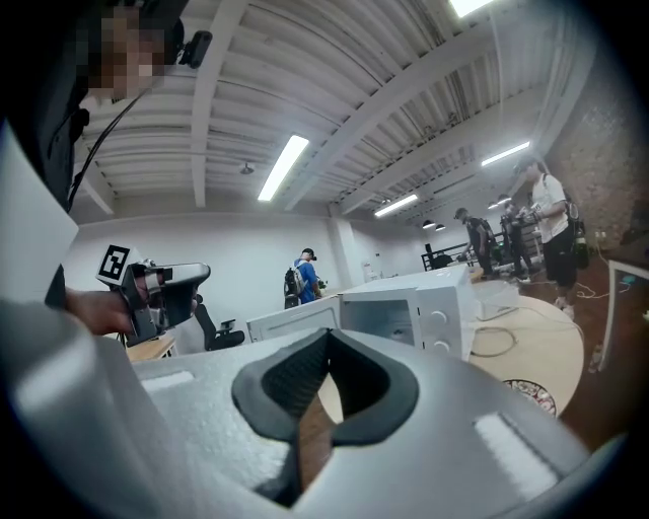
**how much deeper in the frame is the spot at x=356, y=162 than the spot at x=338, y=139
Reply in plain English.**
The camera's distance to the spot at x=356, y=162 is greater than its distance to the spot at x=338, y=139 by 0.77 metres.

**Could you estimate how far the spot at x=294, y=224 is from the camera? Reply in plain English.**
The distance from the camera to the spot at x=294, y=224 is 3.28 metres.

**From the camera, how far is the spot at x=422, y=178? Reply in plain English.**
In this image, the depth of the spot at x=422, y=178 is roughly 3.38 metres.

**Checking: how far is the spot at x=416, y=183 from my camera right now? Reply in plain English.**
The estimated depth of the spot at x=416, y=183 from the camera is 3.61 metres.

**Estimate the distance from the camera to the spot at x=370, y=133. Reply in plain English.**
The range from the camera to the spot at x=370, y=133 is 1.86 metres.

